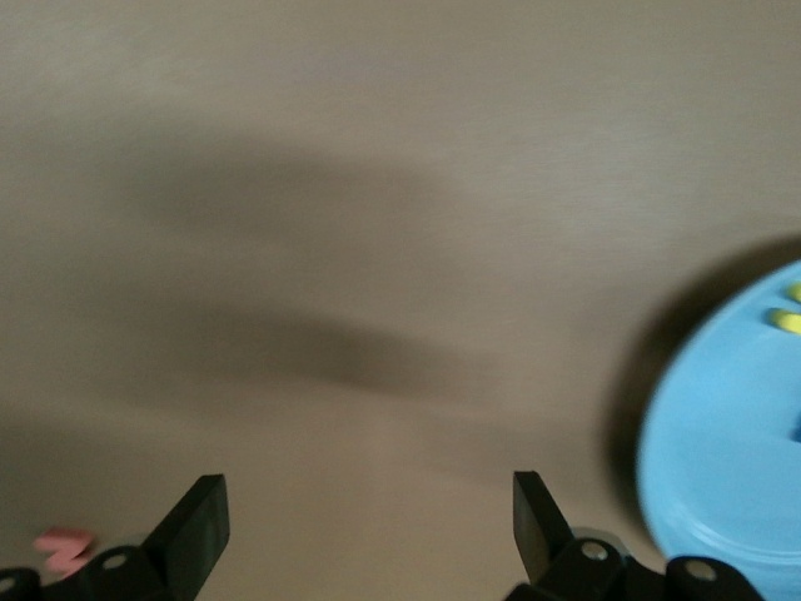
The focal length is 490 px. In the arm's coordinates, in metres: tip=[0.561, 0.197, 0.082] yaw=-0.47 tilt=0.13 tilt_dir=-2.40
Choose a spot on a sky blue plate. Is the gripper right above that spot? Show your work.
Sky blue plate: at (719, 456)
Spot straight below the gripper: (387, 380)
Error right in the image ≈ 0.170 m
Error up in the image ≈ -0.041 m
Image right, in the arm's axes = (cos(yaw), sin(yaw)) = (cos(-0.47), sin(-0.47)) = (0.892, -0.453)
Image up, in the arm's axes = (-sin(yaw), cos(yaw)) = (0.453, 0.892)
Move = error right × image right + error up × image up = 0.170 × (0.892, -0.453) + (-0.041) × (0.453, 0.892) = (0.133, -0.114) m
Goal = tip + move = (0.561, 0.197) + (0.133, -0.114) = (0.694, 0.083) m
Length of the move = √(0.133² + (-0.114)²) = 0.175 m
Lined up (within 0.02 m)? 0.175 ≥ 0.02, so no
